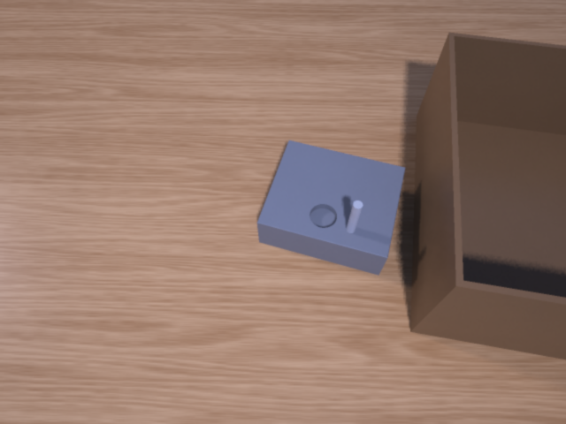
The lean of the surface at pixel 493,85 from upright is 0 degrees.
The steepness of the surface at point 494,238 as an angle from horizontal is 0 degrees.
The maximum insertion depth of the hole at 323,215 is 0.6cm.
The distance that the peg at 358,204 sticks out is 3.3cm.
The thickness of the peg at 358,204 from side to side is 0.6cm.
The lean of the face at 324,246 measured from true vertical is 0 degrees.
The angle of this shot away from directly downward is 31 degrees.
